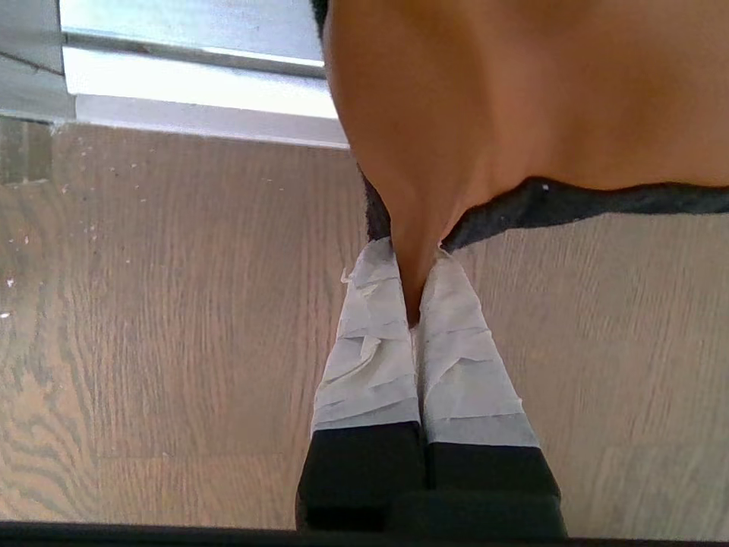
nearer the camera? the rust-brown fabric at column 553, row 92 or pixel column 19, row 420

That would be the rust-brown fabric at column 553, row 92.

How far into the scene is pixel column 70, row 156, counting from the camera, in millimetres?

The camera is 282mm from pixel column 70, row 156.

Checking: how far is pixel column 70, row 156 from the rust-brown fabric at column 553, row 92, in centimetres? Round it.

About 26cm.

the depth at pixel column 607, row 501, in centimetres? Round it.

Roughly 43cm from the viewpoint.

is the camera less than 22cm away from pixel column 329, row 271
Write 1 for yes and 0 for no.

0

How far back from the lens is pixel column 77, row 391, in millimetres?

About 317mm from the camera.

